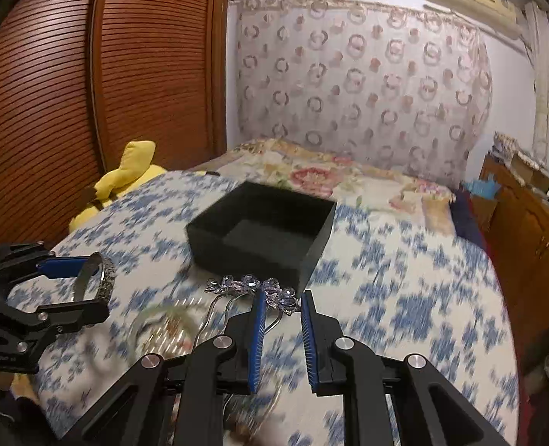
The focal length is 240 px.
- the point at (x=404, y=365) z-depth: 6.0 cm
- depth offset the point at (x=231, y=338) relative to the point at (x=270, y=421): -5.1 cm
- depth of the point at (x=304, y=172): 121.3 cm
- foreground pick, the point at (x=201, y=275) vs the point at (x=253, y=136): the point at (x=201, y=275)
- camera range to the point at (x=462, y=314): 19.6 cm
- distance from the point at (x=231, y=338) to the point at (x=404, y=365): 6.2 cm
